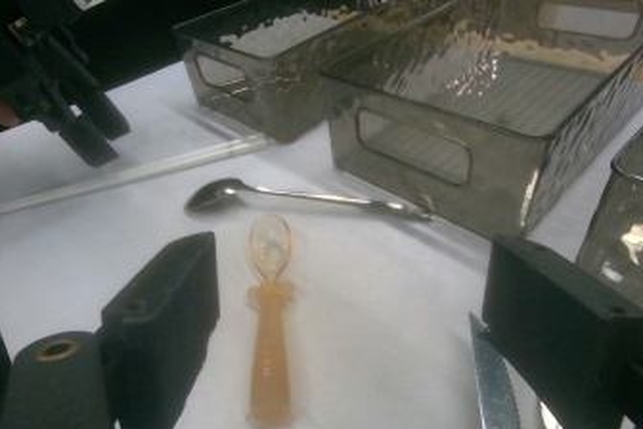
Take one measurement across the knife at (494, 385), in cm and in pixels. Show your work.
Actual span ~ 1.3 cm
Opposite edges: (480, 388), (510, 383)
Span in the image = sqrt((510 - 480)**2 + (388 - 383)**2) = 30 px
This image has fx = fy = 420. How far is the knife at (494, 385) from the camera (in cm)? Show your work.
Distance = focal length * actual span / span in the image = 420 * 1.3 / 30 = 18.2 cm
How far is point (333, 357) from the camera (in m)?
0.210
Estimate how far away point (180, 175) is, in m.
0.350
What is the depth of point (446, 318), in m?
0.218
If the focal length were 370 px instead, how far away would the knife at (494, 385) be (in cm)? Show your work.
Distance = focal length * actual span / span in the image = 370 * 1.3 / 30 = 16.0 cm
